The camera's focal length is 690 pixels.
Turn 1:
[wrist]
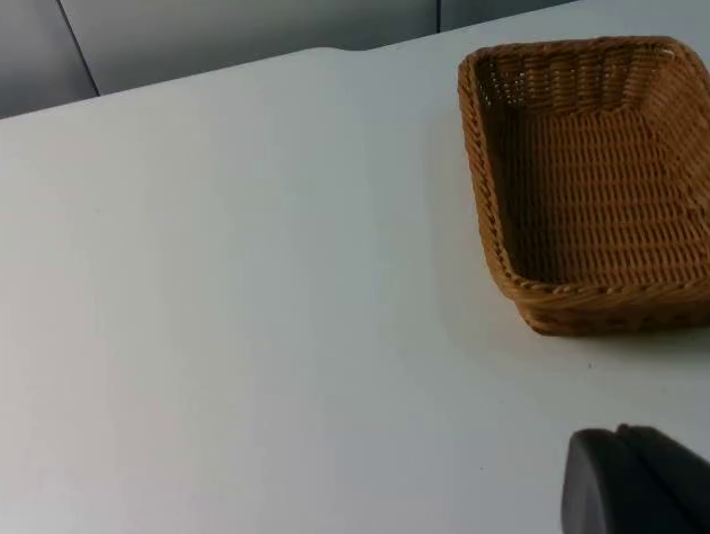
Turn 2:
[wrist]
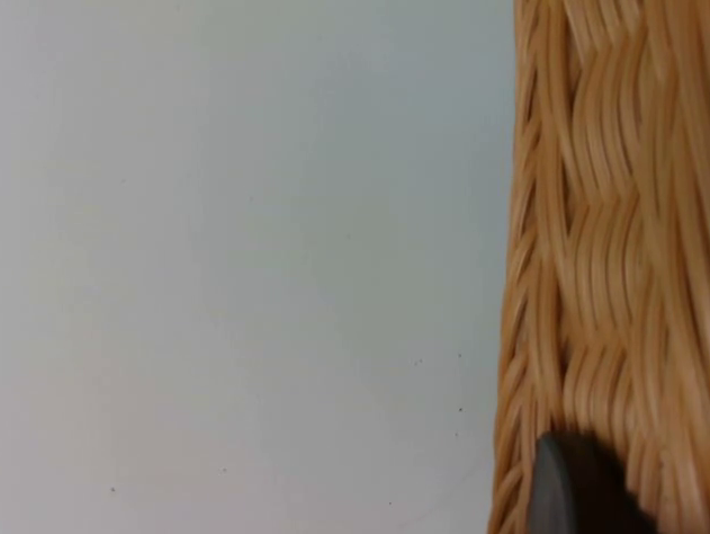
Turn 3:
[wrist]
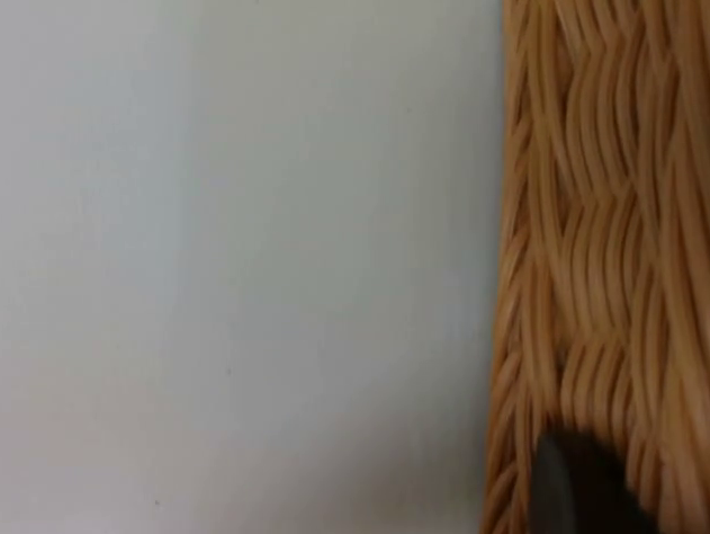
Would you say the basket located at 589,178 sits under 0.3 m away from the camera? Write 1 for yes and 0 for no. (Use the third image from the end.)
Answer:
0
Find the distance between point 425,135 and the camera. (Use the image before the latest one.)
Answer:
The z-distance from the camera to point 425,135 is 0.28 m.
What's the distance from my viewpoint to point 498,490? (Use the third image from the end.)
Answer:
Judging by eye, point 498,490 is 0.41 m from the camera.
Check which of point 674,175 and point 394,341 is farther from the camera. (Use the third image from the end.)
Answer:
Between point 674,175 and point 394,341, the greater distance from the camera belongs to point 674,175.
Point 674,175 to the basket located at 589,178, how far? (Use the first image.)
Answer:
In the real scene, point 674,175 and the basket located at 589,178 are separated by 0.07 m, point to point.
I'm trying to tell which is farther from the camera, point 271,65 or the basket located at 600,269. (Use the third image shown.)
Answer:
Measured from the camera, the farther of point 271,65 and the basket located at 600,269 is point 271,65.
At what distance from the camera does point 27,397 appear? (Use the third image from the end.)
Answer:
The camera is separated from point 27,397 by 0.49 m.
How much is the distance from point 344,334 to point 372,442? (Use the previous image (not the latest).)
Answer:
Between point 344,334 and point 372,442, the distance is 0.04 m.
